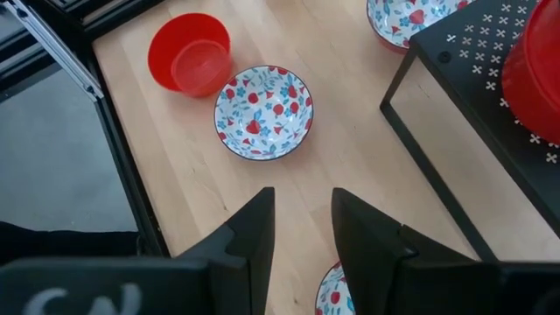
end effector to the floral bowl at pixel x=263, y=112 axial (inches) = 11.3
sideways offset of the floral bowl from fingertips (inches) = left 1.2
